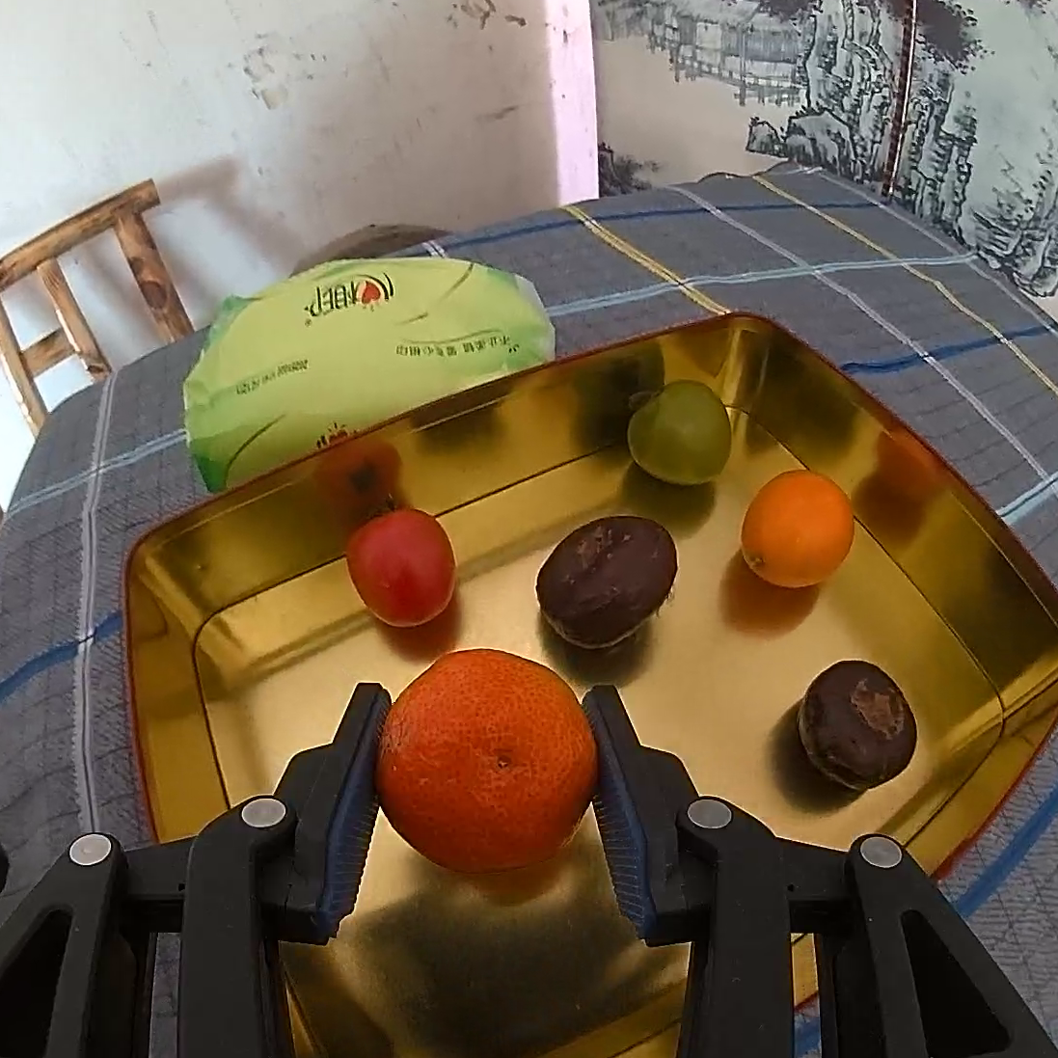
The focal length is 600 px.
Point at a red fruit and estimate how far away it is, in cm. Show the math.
Position in the image: (396, 555)
Edges: (378, 516), (429, 619)
Apparent size = sqrt((429 - 378)^2 + (619 - 516)^2) = 115 px
Real size: about 3.3 cm
Depth = focal length * real size / apparent size = 600 * 3.3 / 115 = 17.2 cm
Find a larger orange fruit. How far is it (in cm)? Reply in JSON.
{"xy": [488, 755], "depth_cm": 9.1}
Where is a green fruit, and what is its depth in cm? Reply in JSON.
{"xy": [681, 432], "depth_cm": 18.8}
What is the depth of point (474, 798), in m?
0.09
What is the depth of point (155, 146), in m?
0.58
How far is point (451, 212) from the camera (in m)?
0.87
